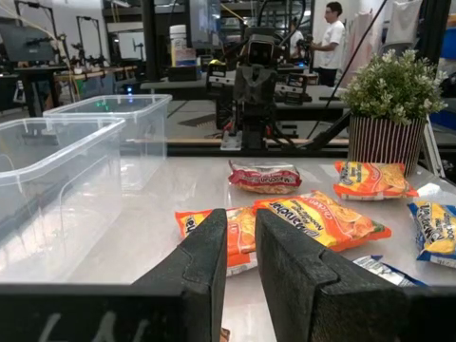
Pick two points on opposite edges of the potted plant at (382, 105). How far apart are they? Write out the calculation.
Real span ≈ 15.1 cm
Opposite edges: (347, 87), (423, 126)
Apparent span = sqrt((423 - 347)^2 + (126 - 87)^2) = 85 px
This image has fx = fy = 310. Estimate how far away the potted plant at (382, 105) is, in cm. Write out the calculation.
Distance = focal length * real span / apparent span = 310 * 15.1 / 85 = 55.1 cm
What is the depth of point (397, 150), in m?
0.57
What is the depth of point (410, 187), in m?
0.48
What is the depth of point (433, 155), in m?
0.62
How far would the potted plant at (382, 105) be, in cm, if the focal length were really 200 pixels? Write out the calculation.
Distance = focal length * real span / apparent span = 200 * 15.1 / 85 = 35.5 cm
